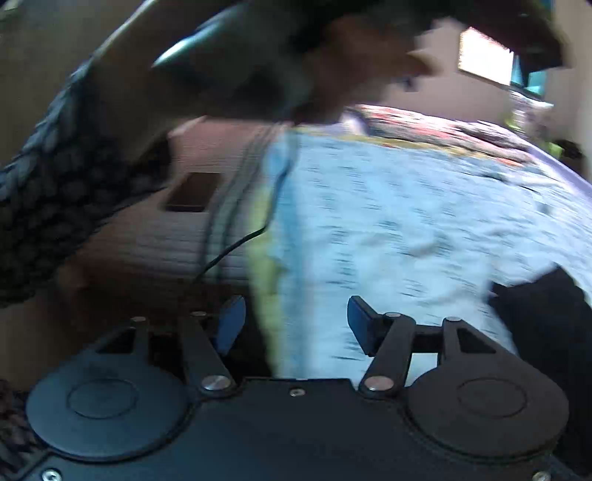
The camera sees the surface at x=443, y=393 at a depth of 5 cm.
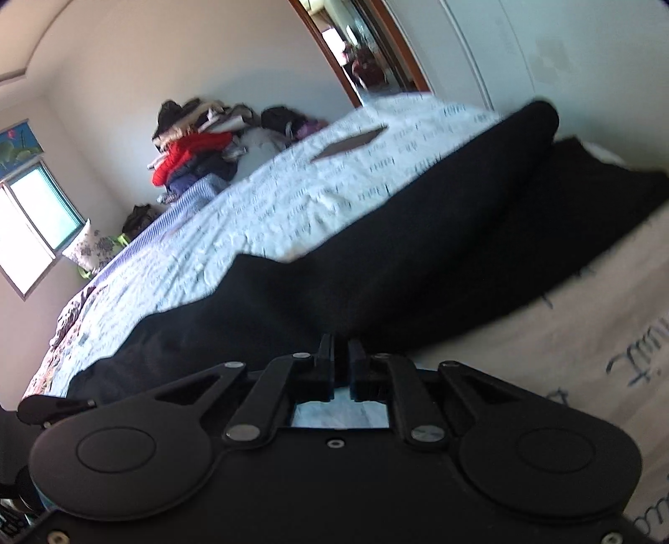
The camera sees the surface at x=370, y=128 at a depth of 52 cm.
